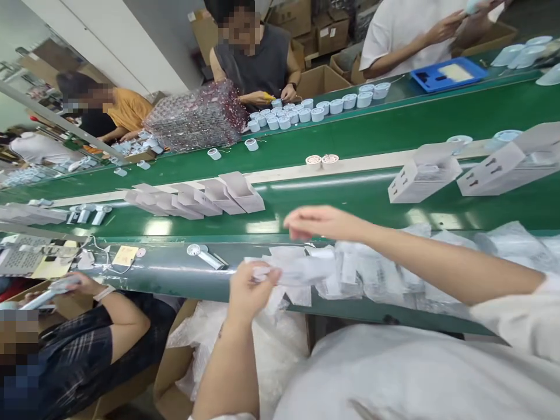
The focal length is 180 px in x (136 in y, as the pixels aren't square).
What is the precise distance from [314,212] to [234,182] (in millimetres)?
344

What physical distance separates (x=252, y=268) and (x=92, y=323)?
78.5 centimetres

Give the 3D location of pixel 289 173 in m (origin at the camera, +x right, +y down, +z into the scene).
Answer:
(0.034, -0.188, 0.744)

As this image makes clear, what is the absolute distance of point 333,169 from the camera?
0.732 metres

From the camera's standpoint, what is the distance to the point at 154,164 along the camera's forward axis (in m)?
1.097

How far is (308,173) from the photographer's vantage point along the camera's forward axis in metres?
0.745

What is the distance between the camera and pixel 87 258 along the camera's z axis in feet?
2.591

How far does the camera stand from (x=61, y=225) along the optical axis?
39.46 inches

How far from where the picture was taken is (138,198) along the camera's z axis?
26.25 inches

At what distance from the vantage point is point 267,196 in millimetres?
718

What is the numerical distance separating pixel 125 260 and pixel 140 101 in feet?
4.470

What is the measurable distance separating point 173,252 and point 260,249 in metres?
0.412

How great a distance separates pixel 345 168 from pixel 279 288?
58.1 centimetres

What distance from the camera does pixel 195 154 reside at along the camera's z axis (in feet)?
3.418

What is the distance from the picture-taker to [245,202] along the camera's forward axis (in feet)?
2.057

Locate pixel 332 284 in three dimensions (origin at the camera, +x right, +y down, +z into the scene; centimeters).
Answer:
(13.8, 26.7, 52.7)

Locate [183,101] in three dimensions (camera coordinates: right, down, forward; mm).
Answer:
(-490, -731, 868)

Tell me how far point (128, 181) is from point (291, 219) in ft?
5.040
